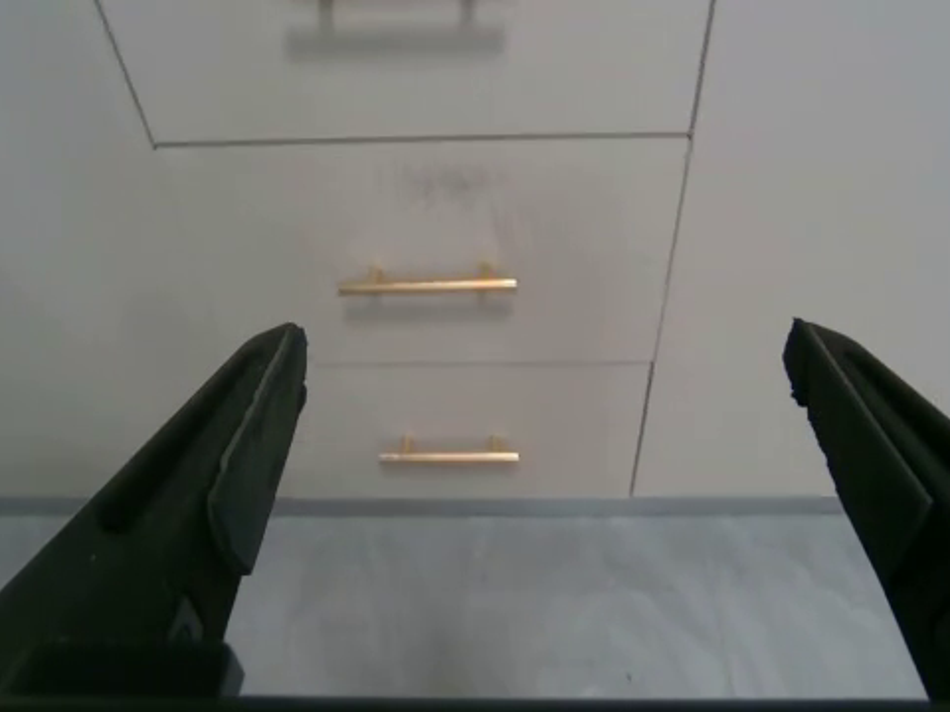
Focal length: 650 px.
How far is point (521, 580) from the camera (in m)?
0.707
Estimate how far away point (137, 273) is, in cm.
53.1
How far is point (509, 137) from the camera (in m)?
0.441
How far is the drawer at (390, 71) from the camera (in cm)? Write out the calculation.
True size ≈ 36.4 cm
Edge pixels: (129, 71), (697, 71)
Size in the image = 697 − 129 = 568 px
Depth = focal length × true size / size in the image = 650 × 36.4 / 568 = 41.7 cm
